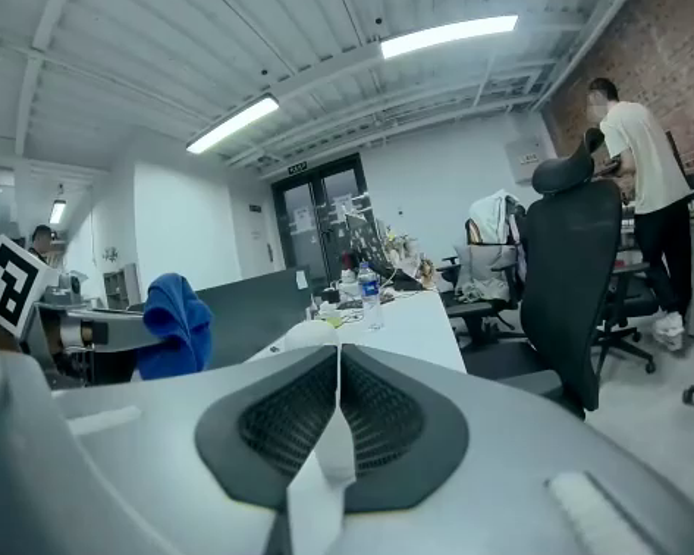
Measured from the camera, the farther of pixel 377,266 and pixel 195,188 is pixel 195,188.
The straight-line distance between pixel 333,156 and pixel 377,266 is 3.2 m.
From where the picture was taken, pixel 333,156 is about 3.6 m away.
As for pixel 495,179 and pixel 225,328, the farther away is pixel 495,179.
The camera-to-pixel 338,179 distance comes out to 3.7 m.
